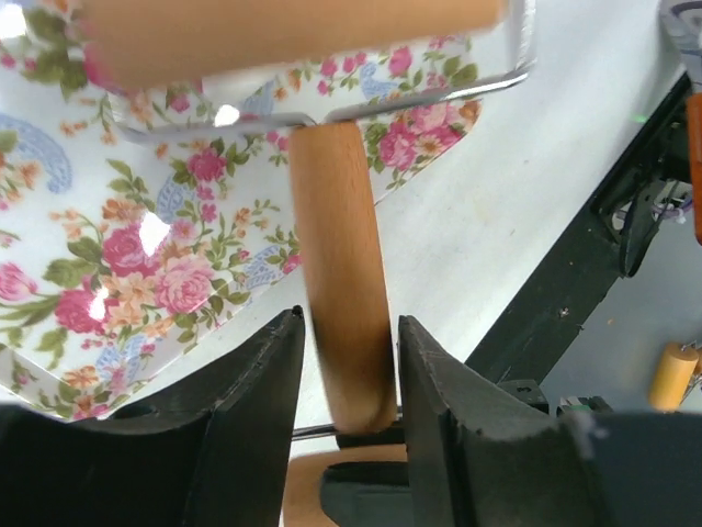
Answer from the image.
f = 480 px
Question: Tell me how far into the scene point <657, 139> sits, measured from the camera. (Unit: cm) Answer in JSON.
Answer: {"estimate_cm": 40.9}

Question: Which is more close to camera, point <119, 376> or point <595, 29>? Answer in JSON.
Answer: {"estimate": "point <119, 376>"}

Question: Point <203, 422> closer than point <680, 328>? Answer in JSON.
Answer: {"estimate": true}

